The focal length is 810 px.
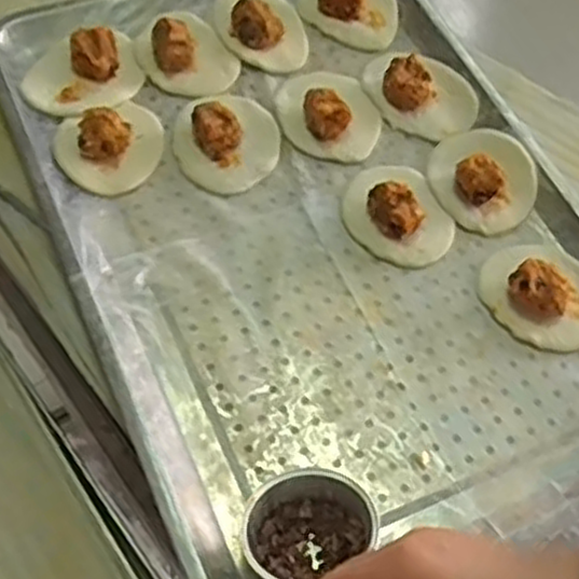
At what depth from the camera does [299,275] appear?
622 millimetres

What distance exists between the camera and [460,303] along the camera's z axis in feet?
2.01

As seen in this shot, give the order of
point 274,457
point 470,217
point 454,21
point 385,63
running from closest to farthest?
point 274,457 → point 470,217 → point 385,63 → point 454,21

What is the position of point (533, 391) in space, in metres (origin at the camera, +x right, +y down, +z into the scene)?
(0.176, 0.074, 0.578)

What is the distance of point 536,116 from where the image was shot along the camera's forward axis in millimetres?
716

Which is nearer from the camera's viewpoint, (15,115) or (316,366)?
(316,366)

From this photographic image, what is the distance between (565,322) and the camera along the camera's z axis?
596mm

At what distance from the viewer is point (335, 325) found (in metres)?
0.60

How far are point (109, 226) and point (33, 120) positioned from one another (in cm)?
11.1

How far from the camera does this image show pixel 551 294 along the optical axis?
587 mm

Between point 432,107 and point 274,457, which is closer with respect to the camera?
point 274,457

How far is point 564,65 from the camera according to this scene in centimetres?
194.8

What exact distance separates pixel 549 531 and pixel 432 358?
149 millimetres

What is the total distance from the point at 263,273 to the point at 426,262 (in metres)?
0.13

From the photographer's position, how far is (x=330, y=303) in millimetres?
610

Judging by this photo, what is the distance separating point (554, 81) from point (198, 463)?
5.544 ft

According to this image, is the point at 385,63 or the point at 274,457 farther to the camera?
the point at 385,63

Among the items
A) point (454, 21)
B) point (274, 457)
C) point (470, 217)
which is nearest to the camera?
point (274, 457)

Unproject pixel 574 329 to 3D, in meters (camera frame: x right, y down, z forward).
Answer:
(0.211, 0.029, 0.596)

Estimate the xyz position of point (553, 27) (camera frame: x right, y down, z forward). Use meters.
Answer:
(0.629, -0.620, 1.968)

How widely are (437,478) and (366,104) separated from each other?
0.33 meters

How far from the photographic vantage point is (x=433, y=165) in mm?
674

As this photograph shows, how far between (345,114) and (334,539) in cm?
33.7
